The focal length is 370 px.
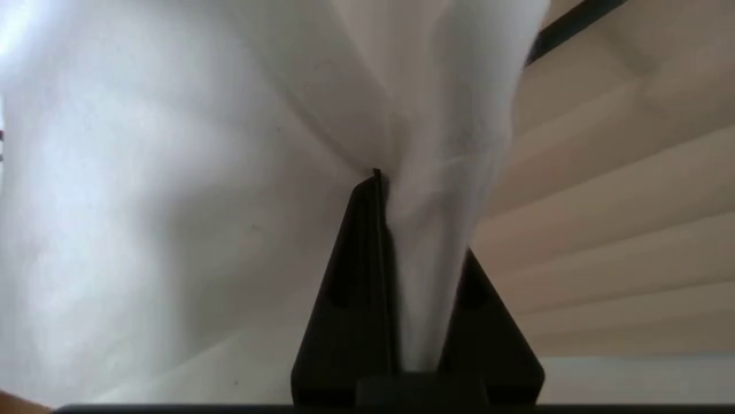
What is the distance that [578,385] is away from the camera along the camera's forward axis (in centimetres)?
112.5

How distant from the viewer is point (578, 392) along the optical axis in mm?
1111

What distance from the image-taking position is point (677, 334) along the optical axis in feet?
2.930

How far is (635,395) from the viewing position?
99.5cm

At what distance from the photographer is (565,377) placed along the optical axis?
3.829ft

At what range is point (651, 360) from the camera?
1.024 metres

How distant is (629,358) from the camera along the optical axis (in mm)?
1053

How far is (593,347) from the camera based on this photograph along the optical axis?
107.3cm

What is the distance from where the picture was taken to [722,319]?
0.804m
